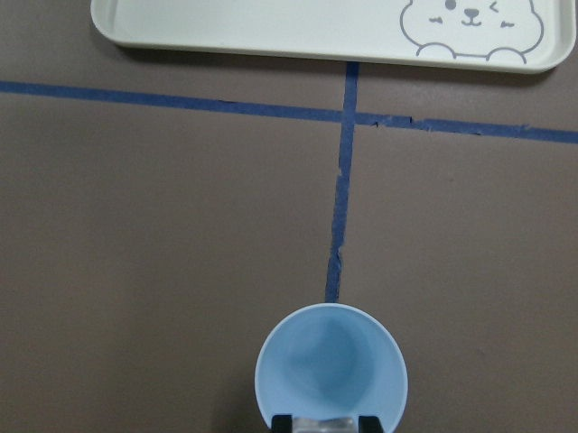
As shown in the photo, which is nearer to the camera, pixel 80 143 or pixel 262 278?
pixel 262 278

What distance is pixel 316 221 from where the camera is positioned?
309mm

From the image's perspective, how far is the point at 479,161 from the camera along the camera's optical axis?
313 mm

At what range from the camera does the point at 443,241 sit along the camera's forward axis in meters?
0.30

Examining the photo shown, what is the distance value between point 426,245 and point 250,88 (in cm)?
18.0

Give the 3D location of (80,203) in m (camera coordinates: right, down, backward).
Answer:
(-0.159, -0.009, -0.318)

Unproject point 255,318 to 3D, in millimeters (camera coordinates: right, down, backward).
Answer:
(-25, 74, -299)

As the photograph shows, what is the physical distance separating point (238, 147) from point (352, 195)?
9.4cm

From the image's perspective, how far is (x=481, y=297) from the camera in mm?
296

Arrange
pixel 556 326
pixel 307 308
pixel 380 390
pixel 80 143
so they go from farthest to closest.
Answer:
1. pixel 80 143
2. pixel 556 326
3. pixel 380 390
4. pixel 307 308

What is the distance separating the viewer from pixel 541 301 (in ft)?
0.96

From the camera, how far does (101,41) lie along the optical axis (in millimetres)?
341

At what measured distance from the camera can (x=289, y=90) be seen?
0.33m

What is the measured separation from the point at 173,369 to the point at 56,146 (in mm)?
194

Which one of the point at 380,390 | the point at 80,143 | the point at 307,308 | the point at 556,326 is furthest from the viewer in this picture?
the point at 80,143

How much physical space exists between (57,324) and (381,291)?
0.24m

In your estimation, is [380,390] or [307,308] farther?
[380,390]

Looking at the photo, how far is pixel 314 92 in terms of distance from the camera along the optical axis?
327mm

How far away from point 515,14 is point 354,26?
0.13m

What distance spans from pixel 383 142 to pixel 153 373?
237 mm

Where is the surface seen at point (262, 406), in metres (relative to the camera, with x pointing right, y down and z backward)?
(-0.014, 0.099, -0.215)

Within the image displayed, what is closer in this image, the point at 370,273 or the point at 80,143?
the point at 370,273

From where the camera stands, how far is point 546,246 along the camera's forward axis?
30.0 cm
